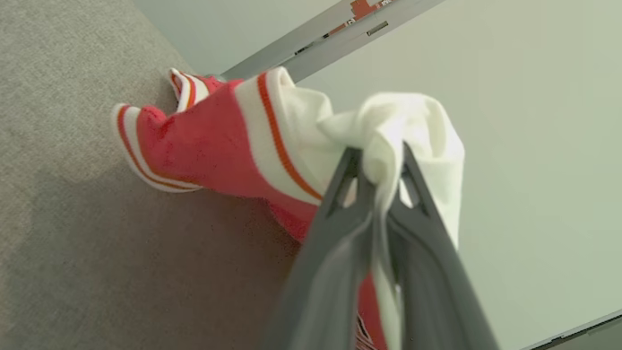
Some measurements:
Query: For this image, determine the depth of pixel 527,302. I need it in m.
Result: About 1.011 m.
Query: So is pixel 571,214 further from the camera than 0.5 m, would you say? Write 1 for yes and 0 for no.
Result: 1
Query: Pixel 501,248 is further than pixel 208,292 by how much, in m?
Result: About 0.652 m.
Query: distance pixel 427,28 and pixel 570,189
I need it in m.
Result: About 0.448 m.
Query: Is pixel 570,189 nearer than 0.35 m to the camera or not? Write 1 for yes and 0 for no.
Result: 0
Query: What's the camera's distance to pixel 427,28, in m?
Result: About 0.619 m.
